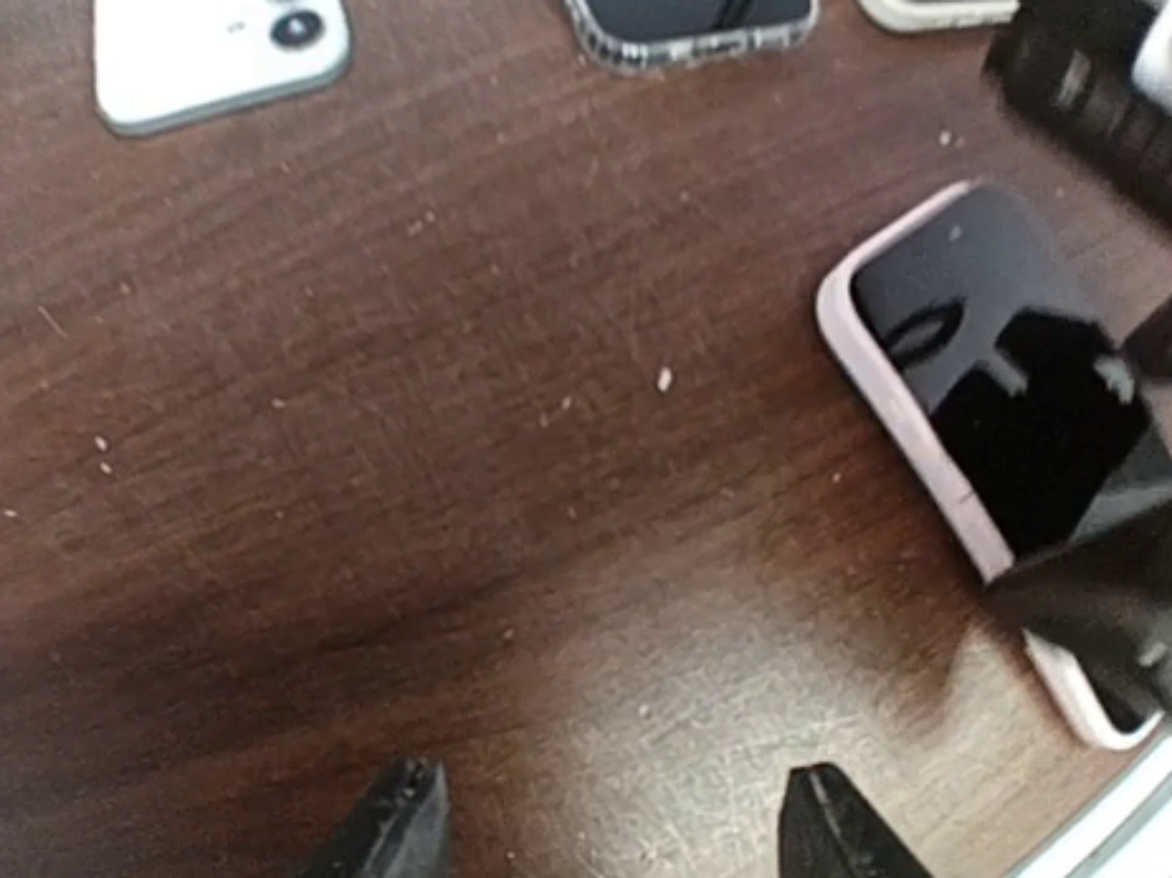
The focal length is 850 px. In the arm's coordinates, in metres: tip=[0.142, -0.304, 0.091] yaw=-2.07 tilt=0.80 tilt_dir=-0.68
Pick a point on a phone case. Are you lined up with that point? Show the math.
Phone case: pixel (631, 59)
Spot straight below the gripper: (543, 748)
Offset right in the picture ≈ 0.017 m
Offset up in the picture ≈ 0.171 m
Picture right, in the arm's axes = (cos(yaw), sin(yaw)) = (cos(-2.07), sin(-2.07)) = (-0.479, -0.878)
Picture up, in the arm's axes = (-sin(yaw), cos(yaw)) = (0.878, -0.479)
Move = offset right · picture right + offset up · picture up = 0.017 · (-0.479, -0.878) + 0.171 · (0.878, -0.479) = (0.142, -0.097) m
Goal = tip + move = (0.142, -0.304) + (0.142, -0.097) = (0.284, -0.401) m
Length of the move = √(0.142² + (-0.097)²) = 0.172 m
Lined up (within 0.02 m)? 0.172 ≥ 0.02, so no
